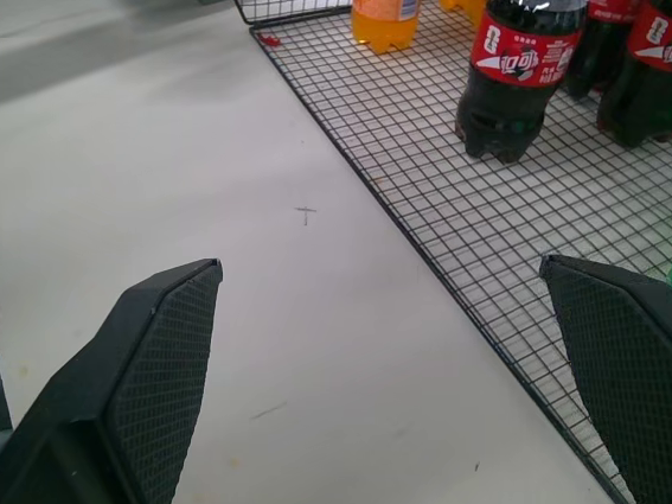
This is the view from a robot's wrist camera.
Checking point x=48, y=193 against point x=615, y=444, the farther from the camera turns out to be point x=48, y=193.
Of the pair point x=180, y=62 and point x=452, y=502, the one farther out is point x=180, y=62.
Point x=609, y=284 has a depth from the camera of 7.9 cm.
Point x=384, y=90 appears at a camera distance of 40.9 cm.
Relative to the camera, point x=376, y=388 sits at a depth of 23.6 cm.
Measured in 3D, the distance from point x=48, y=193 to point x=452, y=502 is 30.2 cm.
